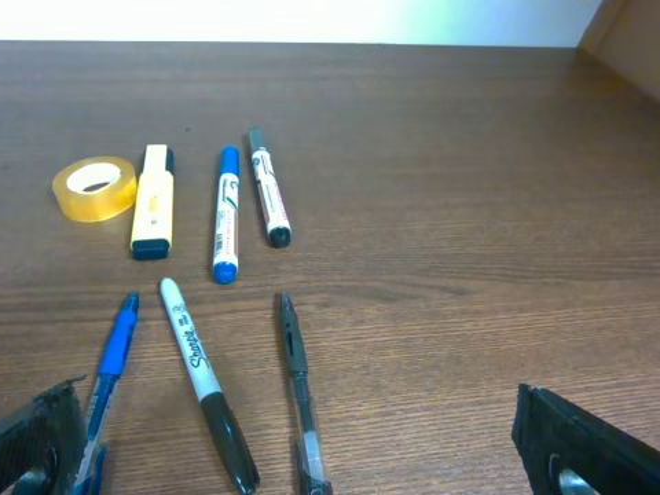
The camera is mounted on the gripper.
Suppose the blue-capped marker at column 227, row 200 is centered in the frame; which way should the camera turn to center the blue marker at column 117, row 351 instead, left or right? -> Left.
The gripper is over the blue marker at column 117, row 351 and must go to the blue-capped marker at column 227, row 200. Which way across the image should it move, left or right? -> Right.
